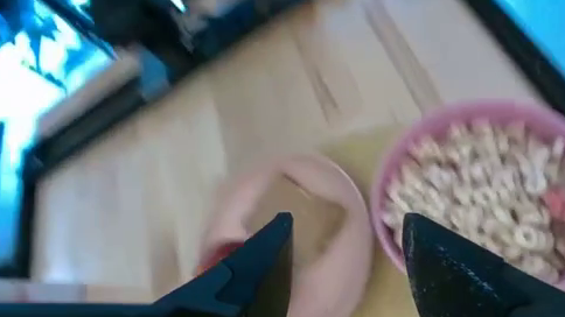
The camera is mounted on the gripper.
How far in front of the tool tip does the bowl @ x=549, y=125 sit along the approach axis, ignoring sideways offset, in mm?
About 161 millimeters.
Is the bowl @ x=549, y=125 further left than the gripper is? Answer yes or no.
no
